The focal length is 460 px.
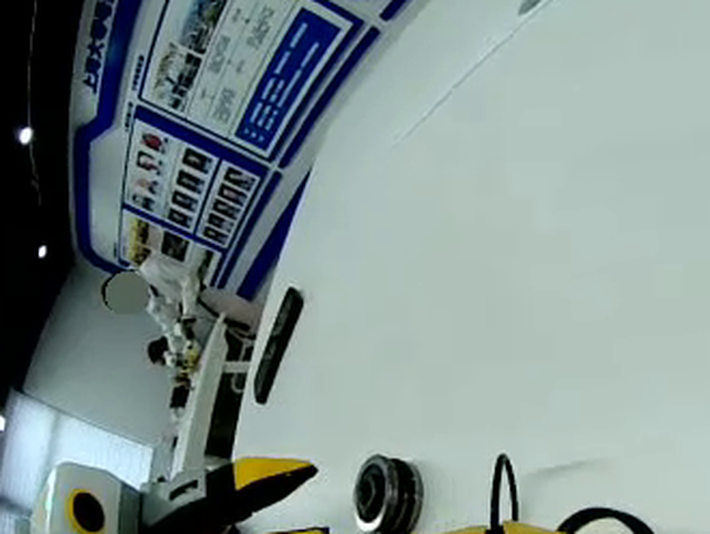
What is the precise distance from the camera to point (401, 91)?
621mm

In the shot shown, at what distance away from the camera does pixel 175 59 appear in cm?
227.5

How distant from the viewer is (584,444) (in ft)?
0.42

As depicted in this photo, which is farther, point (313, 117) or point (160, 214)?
point (160, 214)

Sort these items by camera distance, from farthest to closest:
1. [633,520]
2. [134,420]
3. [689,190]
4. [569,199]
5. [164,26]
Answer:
[134,420] → [164,26] → [569,199] → [689,190] → [633,520]

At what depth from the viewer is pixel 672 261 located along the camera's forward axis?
12.5 cm

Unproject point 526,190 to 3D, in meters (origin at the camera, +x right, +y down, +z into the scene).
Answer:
(0.089, -0.042, 0.228)

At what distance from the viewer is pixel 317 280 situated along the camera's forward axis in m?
0.57

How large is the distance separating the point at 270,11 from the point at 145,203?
5.969ft

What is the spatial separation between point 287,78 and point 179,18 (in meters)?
0.73

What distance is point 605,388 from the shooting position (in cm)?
13.1

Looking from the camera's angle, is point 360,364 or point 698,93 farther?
point 360,364

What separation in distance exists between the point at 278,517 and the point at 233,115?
252.5cm

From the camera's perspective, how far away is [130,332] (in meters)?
3.95

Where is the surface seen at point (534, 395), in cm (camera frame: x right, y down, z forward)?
(6.8, 5.0, 16.1)

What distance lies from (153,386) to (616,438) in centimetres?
429.3

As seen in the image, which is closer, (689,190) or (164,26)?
(689,190)

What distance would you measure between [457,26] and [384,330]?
1.452 ft

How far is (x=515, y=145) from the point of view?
0.26 m

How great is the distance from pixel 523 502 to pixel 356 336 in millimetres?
234

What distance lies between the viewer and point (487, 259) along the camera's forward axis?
23.5 centimetres

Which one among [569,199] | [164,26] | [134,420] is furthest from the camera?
[134,420]

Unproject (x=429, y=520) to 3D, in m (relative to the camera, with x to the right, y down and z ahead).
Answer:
(0.029, 0.118, 0.189)
